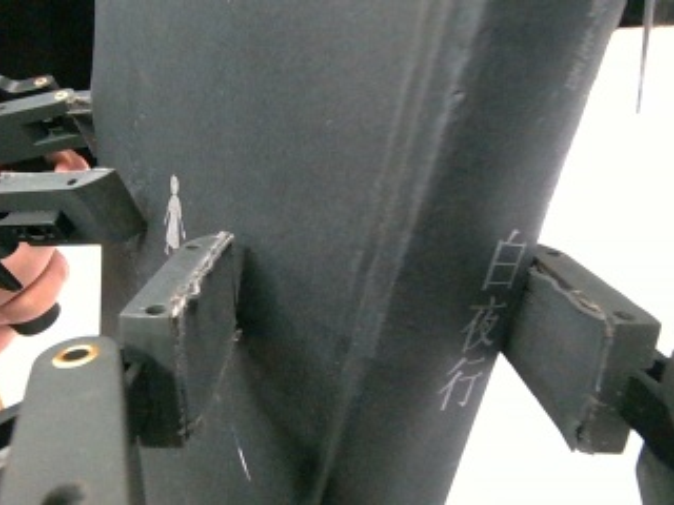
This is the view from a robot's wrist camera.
<question>Could you estimate how far pixel (x=159, y=167) is from the camera?
Options: 94 cm | 26 cm | 14 cm | 50 cm</question>
<answer>14 cm</answer>
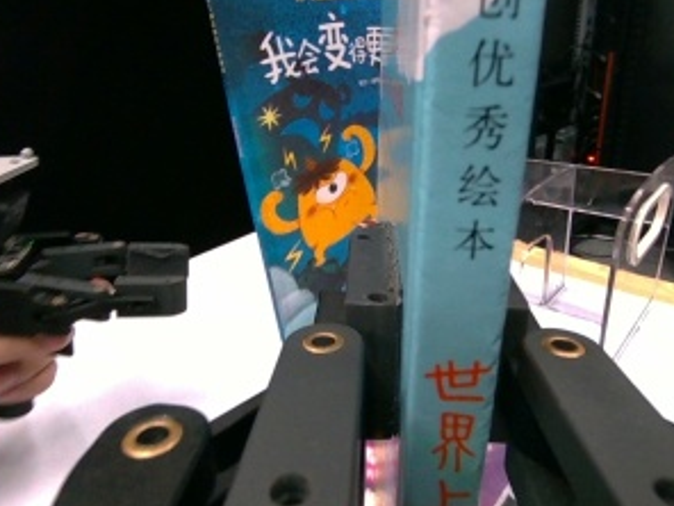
<question>Could you estimate how far pixel (x=14, y=425) is from the camera?
Options: 22 cm | 39 cm</question>
<answer>39 cm</answer>
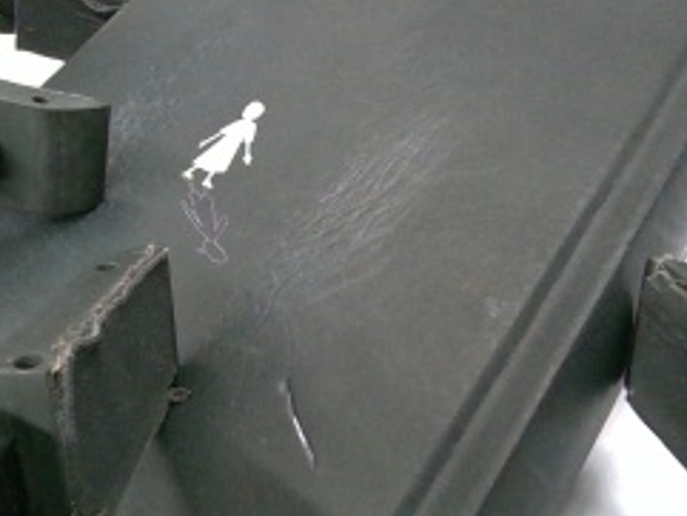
<question>Could you estimate how far pixel (x=92, y=41) is from the camera?
Options: 5 cm | 18 cm | 9 cm</question>
<answer>18 cm</answer>
